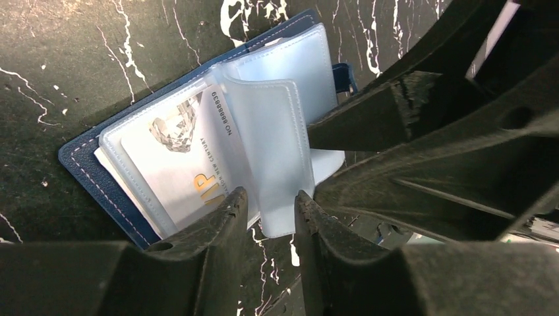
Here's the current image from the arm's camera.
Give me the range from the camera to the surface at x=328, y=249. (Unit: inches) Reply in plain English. Measured from the camera, the surface at x=328, y=249 is 2.8 inches away.
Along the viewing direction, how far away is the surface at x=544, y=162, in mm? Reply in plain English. From the viewpoint of this photo, the surface at x=544, y=162 is 102 millimeters away.
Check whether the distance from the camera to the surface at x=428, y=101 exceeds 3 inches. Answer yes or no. Yes.
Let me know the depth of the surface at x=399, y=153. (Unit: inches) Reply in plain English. The surface at x=399, y=153 is at a depth of 4.5 inches.
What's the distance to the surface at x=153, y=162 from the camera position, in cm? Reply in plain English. The surface at x=153, y=162 is at a depth of 12.2 centimeters.
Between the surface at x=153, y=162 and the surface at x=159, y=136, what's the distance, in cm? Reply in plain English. Straight-line distance, the surface at x=153, y=162 to the surface at x=159, y=136: 1.2 centimeters.
